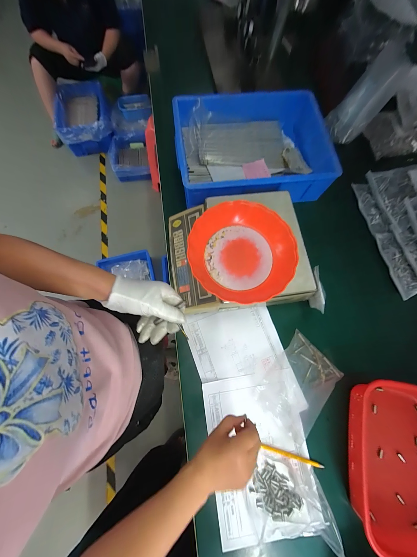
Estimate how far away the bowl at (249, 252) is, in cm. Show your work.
Endpoints: (187, 252), (298, 252)
Actual size ≈ 23.2 cm
Apparent size = 298 - 187 = 111 px
Focal length ≈ 210 px
Distance from the camera = focal length * actual size / apparent size = 210 * 23.2 / 111 = 43.9 cm
